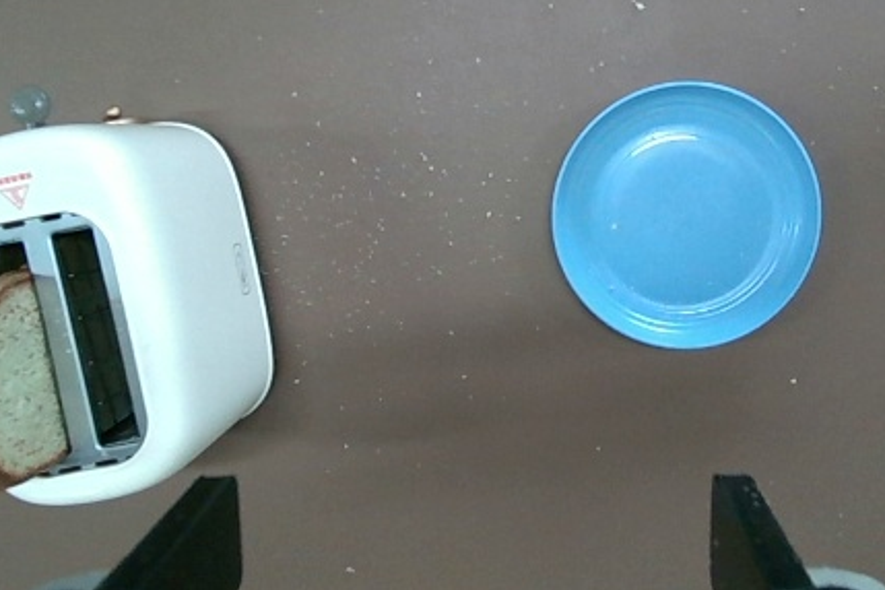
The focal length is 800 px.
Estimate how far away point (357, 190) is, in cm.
61.3
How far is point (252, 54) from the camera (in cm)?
60.7
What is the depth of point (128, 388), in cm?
45.9
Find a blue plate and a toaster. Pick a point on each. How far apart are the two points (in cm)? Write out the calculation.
Blue plate: pixel (690, 190), depth ≈ 60.2 cm
Toaster: pixel (120, 211), depth ≈ 45.4 cm
Difference across the image ≈ 35.4 cm
Depth difference = 60.2 − 45.4 = 14.8 cm
Straight-line distance = √(difference across the image² + depth difference²) = √(35.4² + 14.8²) = 38.4 cm
